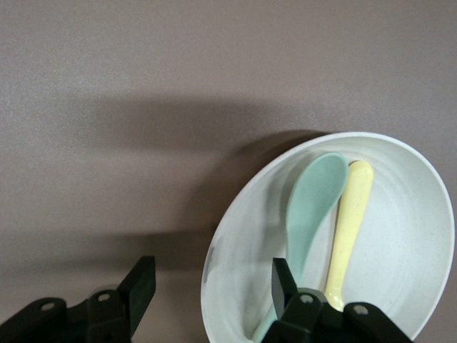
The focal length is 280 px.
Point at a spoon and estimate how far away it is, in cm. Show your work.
Location: (355, 194)
Edge pixels: (335, 232), (356, 237)
Apparent size = √((356 − 335)² + (237 − 232)²) = 22 px
Actual size ≈ 1.6 cm
Distance from the camera = focal length × actual size / apparent size = 280 × 1.6 / 22 = 20.4 cm
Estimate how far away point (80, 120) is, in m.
0.15
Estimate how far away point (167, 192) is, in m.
0.18
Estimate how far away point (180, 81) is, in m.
0.17
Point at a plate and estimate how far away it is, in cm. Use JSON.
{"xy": [400, 262], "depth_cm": 23.3}
